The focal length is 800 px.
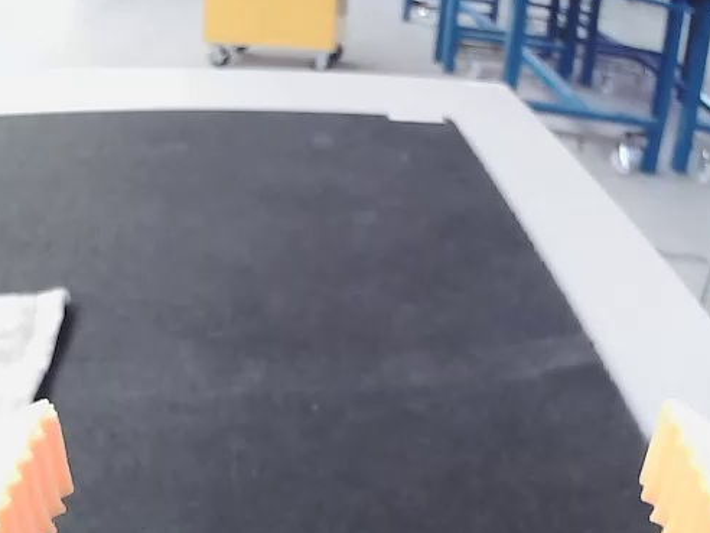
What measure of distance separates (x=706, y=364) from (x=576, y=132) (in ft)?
10.426

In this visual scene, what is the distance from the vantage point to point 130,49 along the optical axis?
147.90 inches

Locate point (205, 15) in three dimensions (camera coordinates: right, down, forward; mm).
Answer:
(-693, -1181, 3492)

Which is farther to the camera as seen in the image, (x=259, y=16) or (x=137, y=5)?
(x=137, y=5)

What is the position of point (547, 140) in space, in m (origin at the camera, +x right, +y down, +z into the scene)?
(0.229, -0.151, 0.917)

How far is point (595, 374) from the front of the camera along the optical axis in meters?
0.476

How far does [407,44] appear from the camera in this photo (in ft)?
15.121

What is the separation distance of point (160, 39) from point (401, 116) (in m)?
3.405

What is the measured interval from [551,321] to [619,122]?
288.4 cm

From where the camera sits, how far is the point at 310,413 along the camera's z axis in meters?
0.421

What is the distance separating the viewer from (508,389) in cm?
45.6

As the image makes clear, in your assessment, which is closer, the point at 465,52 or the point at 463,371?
the point at 463,371

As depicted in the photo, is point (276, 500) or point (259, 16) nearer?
point (276, 500)

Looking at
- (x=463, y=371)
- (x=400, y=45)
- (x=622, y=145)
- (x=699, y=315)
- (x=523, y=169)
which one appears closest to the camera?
(x=463, y=371)

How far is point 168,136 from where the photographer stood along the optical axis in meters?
0.794

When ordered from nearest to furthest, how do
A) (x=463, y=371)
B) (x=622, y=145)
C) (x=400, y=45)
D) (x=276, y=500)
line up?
1. (x=276, y=500)
2. (x=463, y=371)
3. (x=622, y=145)
4. (x=400, y=45)

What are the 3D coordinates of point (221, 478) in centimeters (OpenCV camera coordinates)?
(-6.4, 10.2, 37.0)

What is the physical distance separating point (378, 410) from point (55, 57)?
3701mm

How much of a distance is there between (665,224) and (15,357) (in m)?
2.645

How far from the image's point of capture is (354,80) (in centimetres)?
106.7

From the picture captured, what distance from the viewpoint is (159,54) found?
369.6 cm

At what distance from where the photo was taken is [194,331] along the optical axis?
1.582ft

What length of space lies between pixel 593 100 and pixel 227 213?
369.1cm
